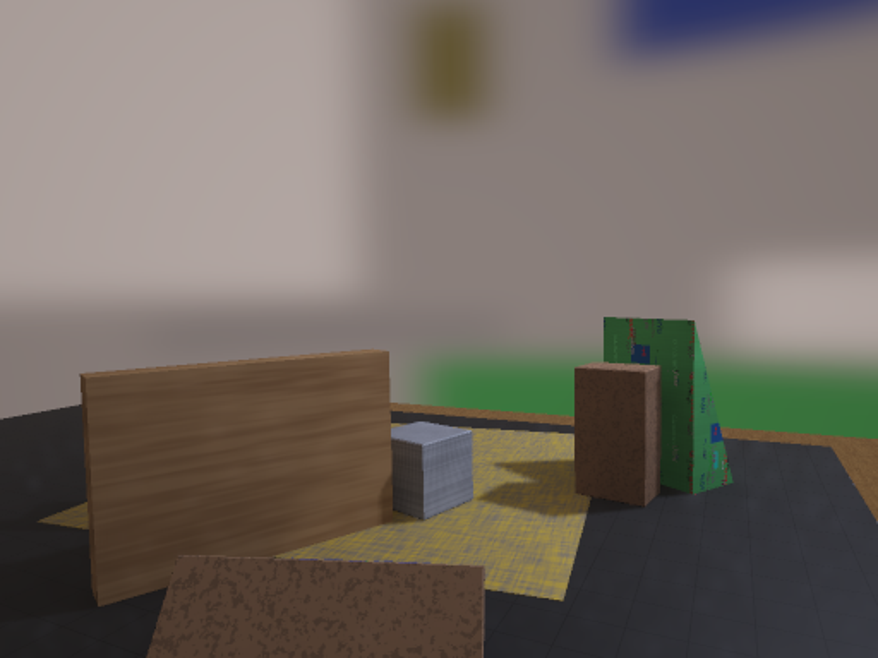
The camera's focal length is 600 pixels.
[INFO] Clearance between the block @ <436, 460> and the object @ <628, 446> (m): 0.091 m
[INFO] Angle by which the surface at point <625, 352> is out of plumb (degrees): 0 degrees
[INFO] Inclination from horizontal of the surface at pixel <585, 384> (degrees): 90 degrees
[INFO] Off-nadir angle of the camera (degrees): 86 degrees
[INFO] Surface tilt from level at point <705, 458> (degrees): 90 degrees
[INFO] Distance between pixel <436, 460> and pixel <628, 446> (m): 0.161 m
